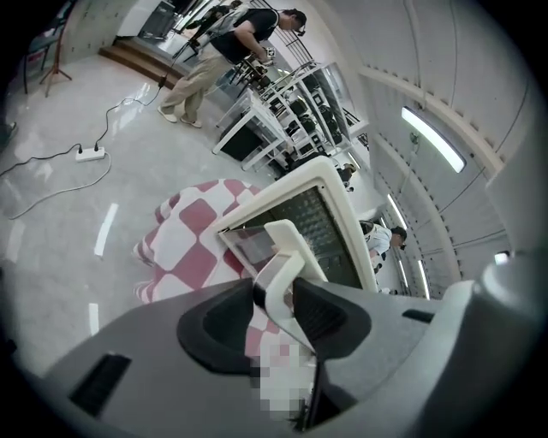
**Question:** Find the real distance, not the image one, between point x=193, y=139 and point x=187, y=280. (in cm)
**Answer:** 160.4 centimetres

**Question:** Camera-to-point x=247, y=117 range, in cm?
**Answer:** 113.4 centimetres

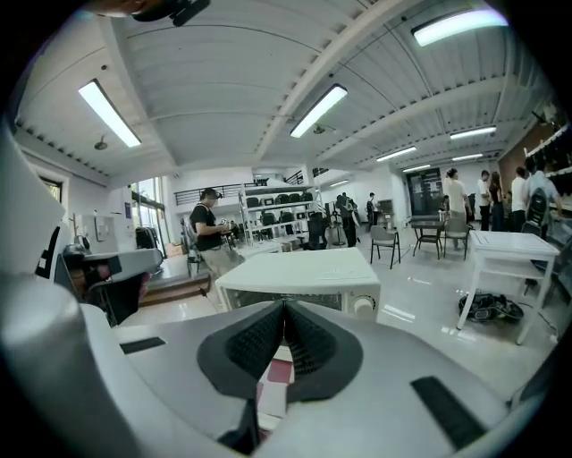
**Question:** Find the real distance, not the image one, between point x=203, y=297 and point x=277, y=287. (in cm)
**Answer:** 245.4 centimetres

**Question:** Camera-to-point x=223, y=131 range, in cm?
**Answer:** 193.3 centimetres

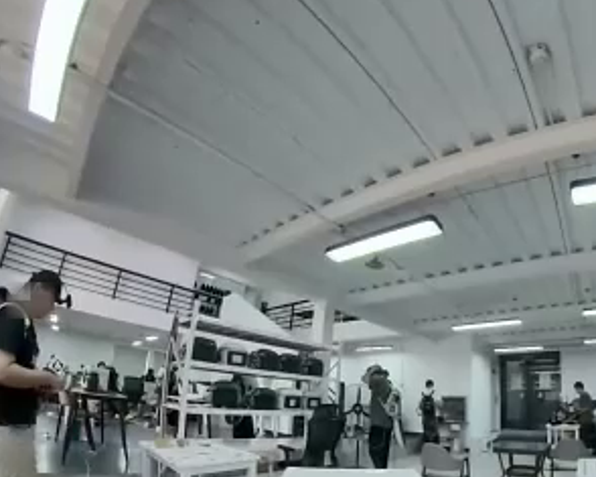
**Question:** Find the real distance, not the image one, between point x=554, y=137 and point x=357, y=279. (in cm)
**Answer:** 320.4 centimetres

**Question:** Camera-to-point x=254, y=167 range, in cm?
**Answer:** 263.6 centimetres

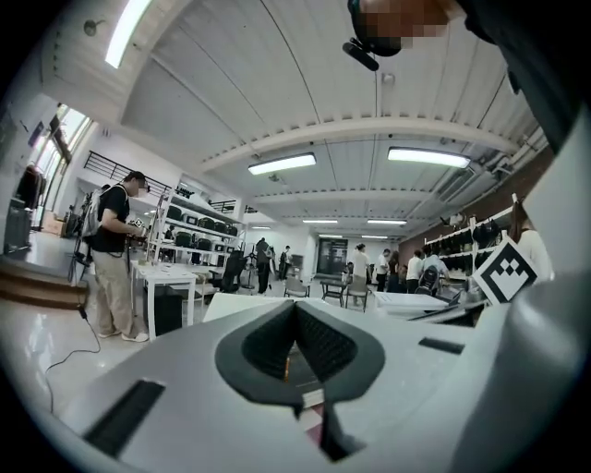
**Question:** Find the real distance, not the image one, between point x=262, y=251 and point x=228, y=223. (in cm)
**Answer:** 115.6 centimetres

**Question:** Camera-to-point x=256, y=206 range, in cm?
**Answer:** 439.6 centimetres

